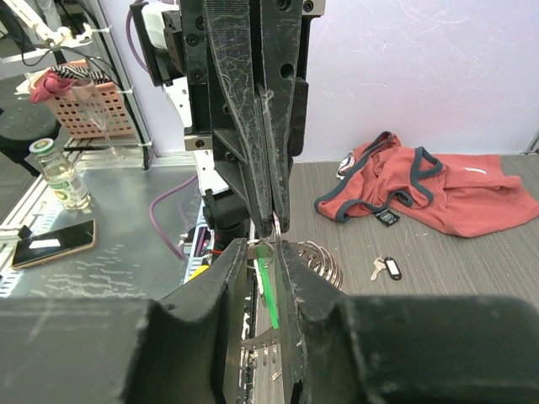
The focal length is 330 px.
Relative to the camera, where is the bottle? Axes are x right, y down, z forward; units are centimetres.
(-44.0, -6.7, 70.7)

